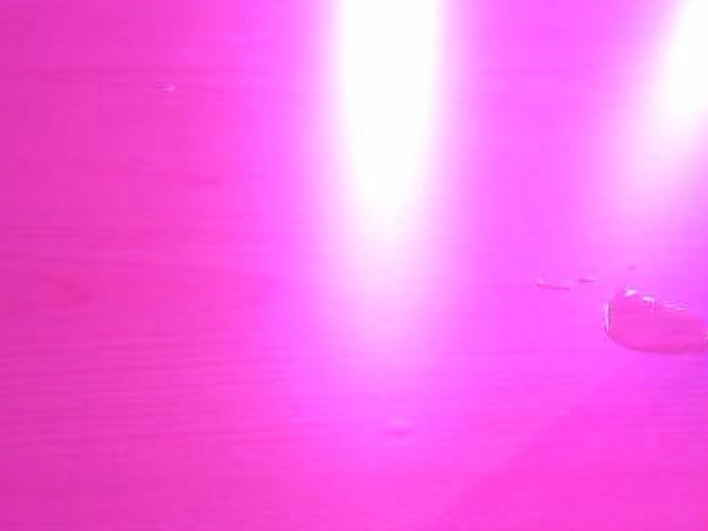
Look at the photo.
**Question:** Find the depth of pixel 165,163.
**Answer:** The camera is 401 mm from pixel 165,163.

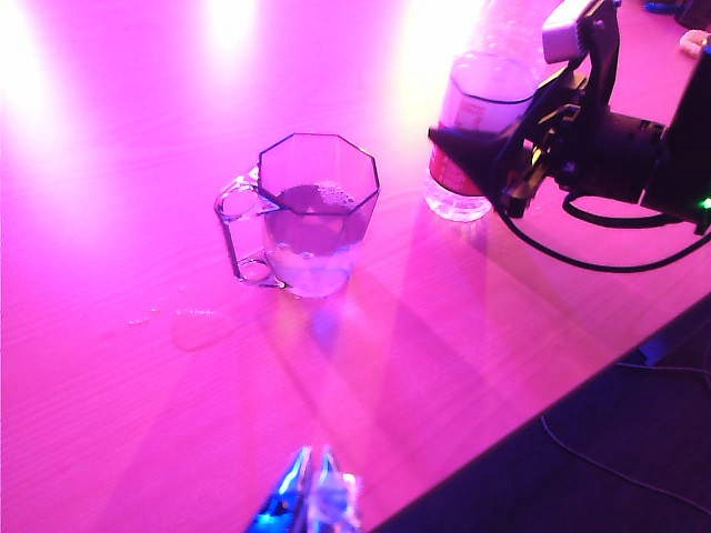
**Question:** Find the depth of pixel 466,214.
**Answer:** The camera is 458 mm from pixel 466,214.

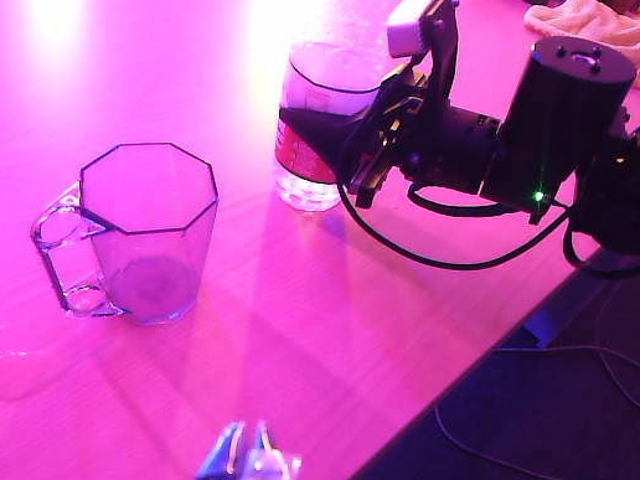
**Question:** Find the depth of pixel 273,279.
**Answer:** The camera is 432 mm from pixel 273,279.

